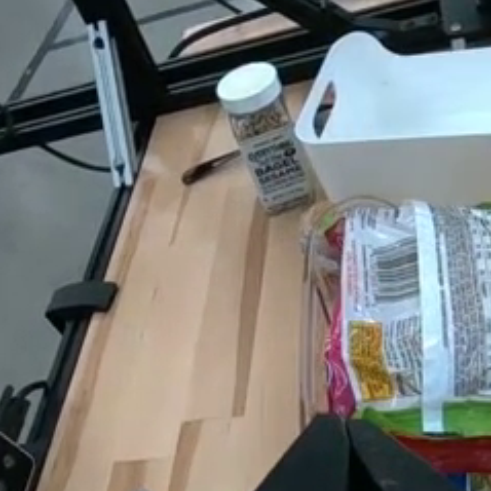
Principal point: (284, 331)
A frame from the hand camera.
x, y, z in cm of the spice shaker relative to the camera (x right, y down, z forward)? (-2.5, -16.5, 45.5)
